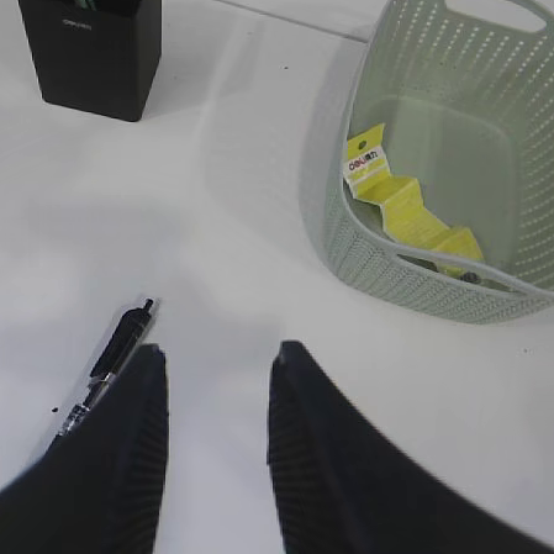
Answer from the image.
Estimate how far the pen holder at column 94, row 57 sits to the left or right of the gripper tips.

Left 7.3cm

Is the basket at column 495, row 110 left or right of the gripper, and by how much?

Right 21.9cm

To get the pen holder straight ahead of the gripper, up or down in its camera view?

Up

Compute the depth of the basket in camera coordinates.

About 46.4cm

From the tips of the fingers, how far forward along the approach axis is the pen holder?

About 30.8cm

